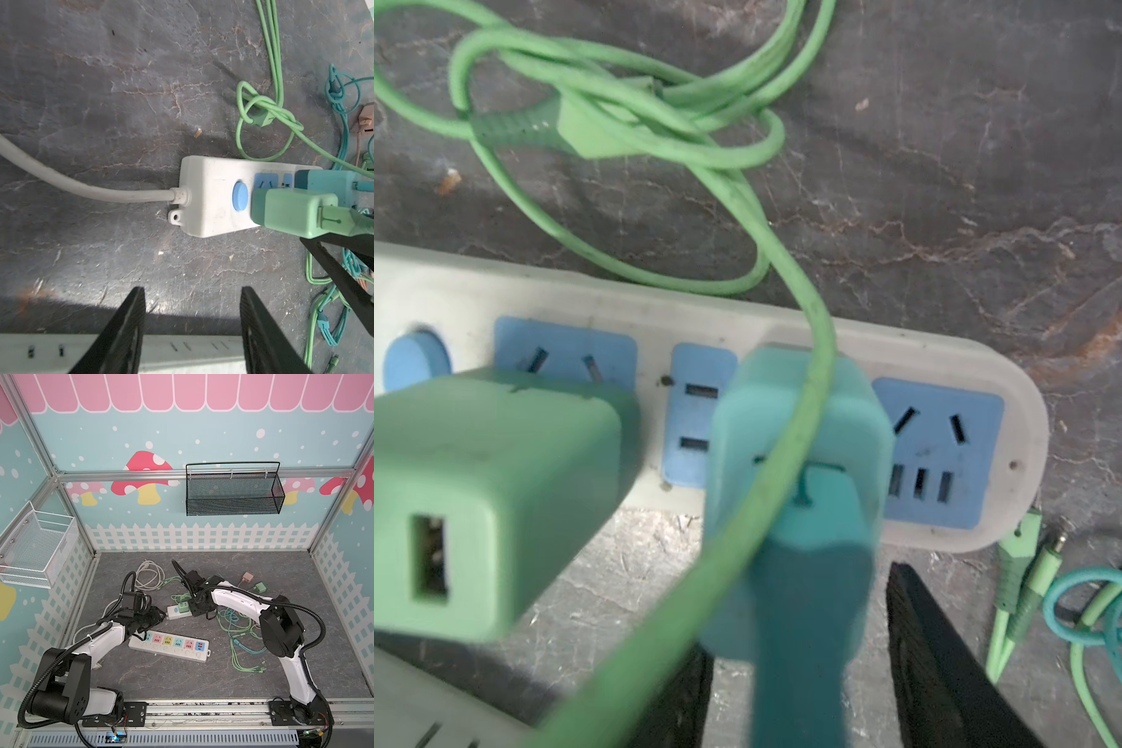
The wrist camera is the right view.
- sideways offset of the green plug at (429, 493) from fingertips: Left 2.0 in
